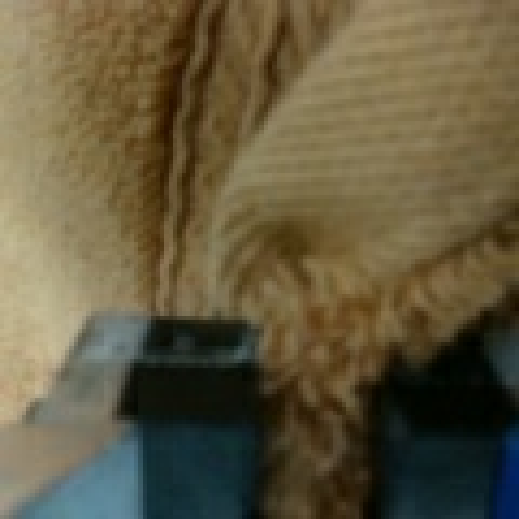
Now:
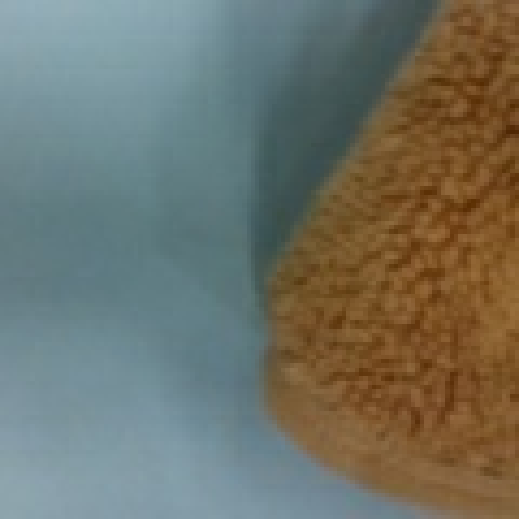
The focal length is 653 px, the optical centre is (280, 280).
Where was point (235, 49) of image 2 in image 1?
out of view
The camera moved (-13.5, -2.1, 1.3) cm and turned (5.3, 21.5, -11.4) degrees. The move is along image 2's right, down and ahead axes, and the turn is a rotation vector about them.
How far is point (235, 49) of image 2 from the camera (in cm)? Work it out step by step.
Match in image 1: out of view, so can't triangulate
Depth ≈ 8.9 cm
